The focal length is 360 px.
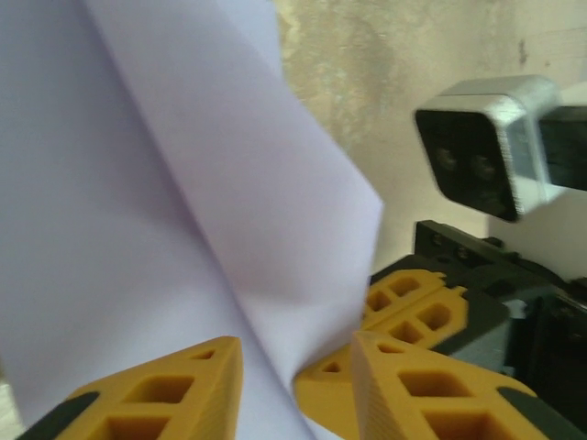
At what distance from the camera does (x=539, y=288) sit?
11.4 cm

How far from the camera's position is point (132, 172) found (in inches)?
3.96

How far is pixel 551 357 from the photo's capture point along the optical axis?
11.9 centimetres

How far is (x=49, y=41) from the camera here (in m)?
0.08

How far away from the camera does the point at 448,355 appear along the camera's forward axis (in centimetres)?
10.0

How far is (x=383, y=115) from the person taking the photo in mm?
185

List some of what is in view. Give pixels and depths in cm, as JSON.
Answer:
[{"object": "paper", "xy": [184, 183], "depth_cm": 10.9}]

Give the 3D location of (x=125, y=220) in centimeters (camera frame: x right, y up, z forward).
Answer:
(-4.7, -0.1, 10.2)

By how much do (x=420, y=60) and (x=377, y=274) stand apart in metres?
0.13

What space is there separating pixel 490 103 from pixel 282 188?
0.216 feet

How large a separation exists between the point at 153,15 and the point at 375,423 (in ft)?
0.37

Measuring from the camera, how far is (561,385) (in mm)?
115

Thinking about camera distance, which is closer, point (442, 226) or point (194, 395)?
point (194, 395)

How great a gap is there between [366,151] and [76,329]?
0.14 metres

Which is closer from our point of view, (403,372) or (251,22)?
(403,372)

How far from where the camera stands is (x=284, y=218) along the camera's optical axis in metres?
0.11

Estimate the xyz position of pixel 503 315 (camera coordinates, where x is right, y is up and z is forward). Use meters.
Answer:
(0.064, -0.030, 0.107)

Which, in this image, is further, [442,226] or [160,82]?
[442,226]
